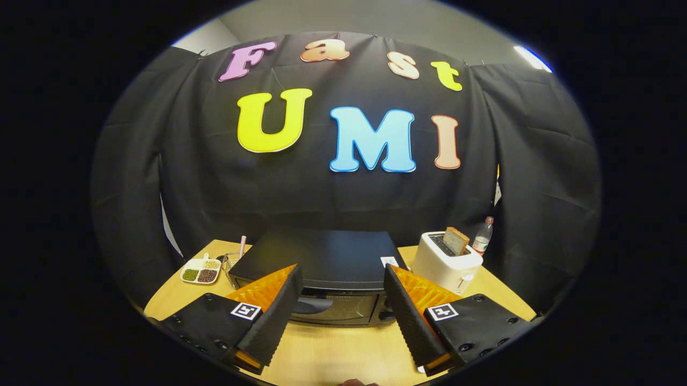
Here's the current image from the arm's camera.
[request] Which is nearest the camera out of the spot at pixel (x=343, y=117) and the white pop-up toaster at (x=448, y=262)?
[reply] The white pop-up toaster at (x=448, y=262)
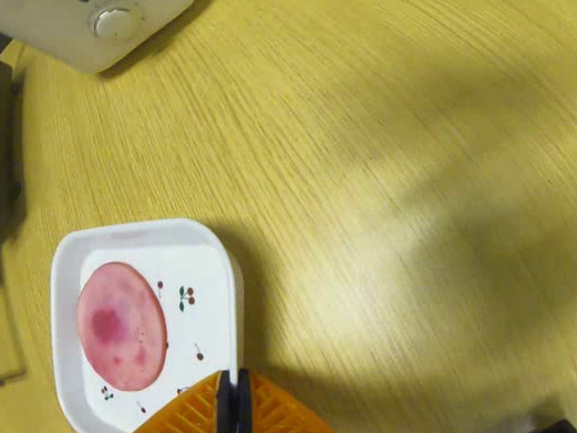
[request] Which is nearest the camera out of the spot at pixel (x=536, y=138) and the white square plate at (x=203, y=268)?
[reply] The spot at pixel (x=536, y=138)
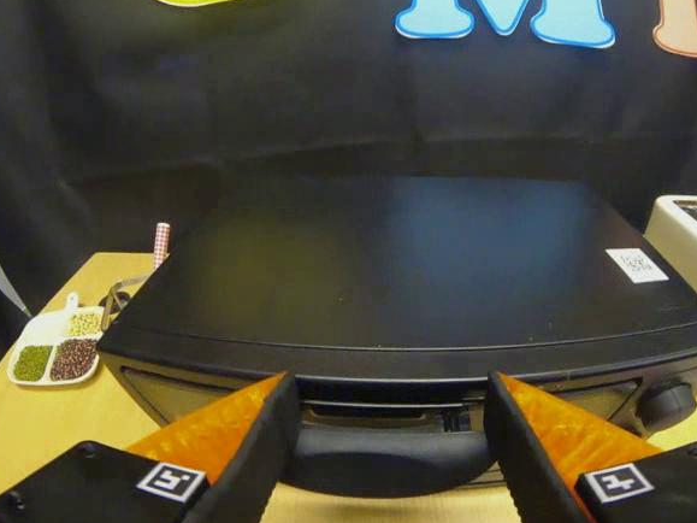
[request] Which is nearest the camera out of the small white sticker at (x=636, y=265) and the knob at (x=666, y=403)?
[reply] The knob
